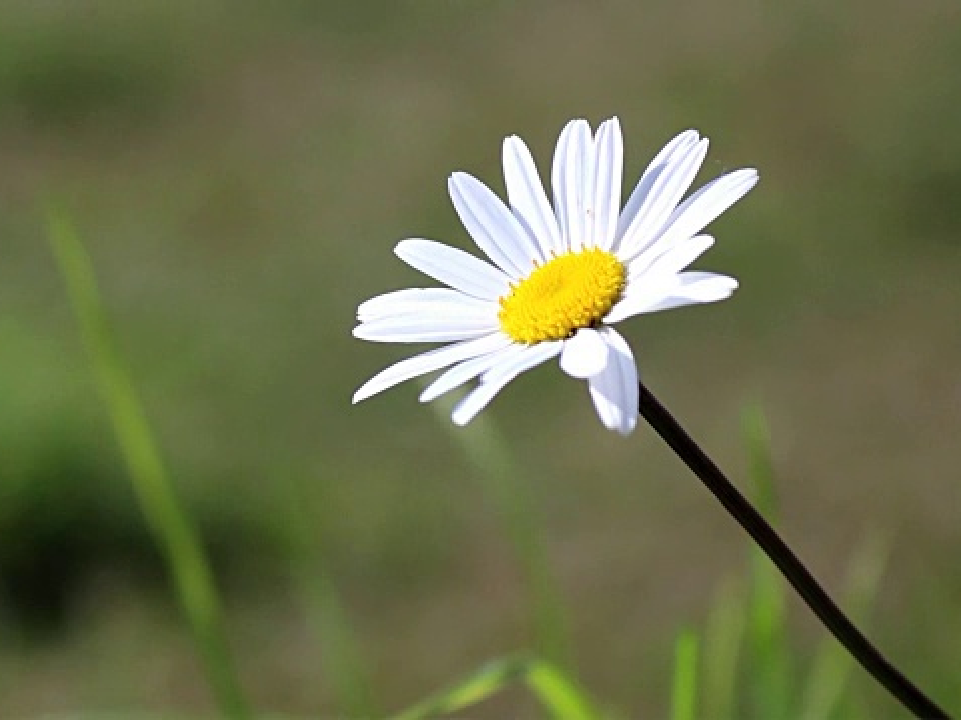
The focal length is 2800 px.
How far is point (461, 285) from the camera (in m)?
0.285
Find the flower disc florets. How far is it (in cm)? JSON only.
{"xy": [563, 297], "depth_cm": 26.9}
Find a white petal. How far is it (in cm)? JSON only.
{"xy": [429, 363], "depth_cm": 26.3}
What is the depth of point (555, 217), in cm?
29.1
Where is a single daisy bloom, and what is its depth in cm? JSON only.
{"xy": [557, 271], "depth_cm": 27.5}
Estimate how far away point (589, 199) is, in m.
0.285
